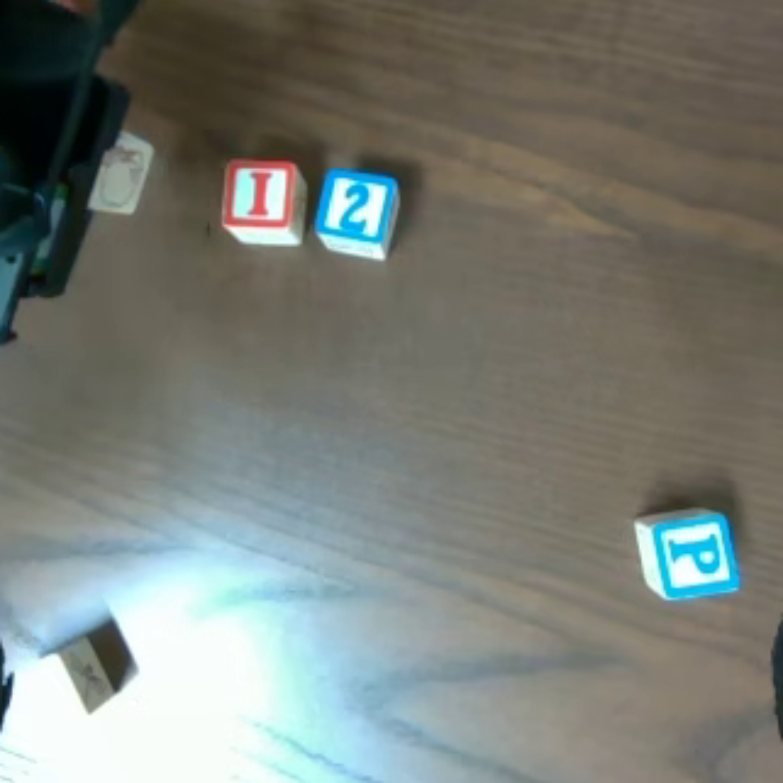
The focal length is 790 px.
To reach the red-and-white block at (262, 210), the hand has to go left.
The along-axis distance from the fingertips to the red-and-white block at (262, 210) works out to 27 centimetres.
